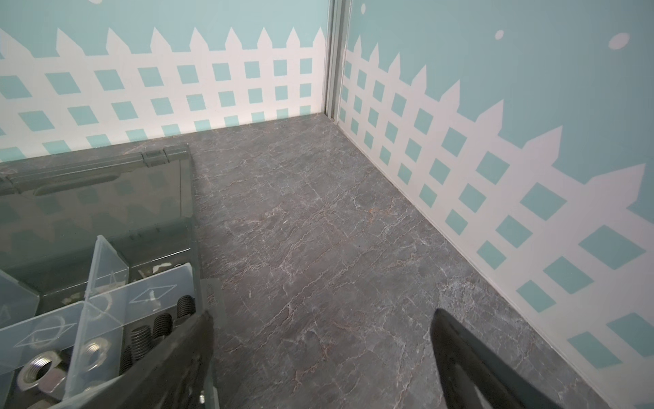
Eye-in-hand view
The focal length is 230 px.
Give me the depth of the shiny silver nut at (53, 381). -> 16.9 cm
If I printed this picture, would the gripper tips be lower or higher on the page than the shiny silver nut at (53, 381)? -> Higher
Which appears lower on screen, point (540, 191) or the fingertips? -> The fingertips
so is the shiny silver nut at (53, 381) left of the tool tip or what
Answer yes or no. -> Yes
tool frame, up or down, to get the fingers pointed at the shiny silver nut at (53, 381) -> Down
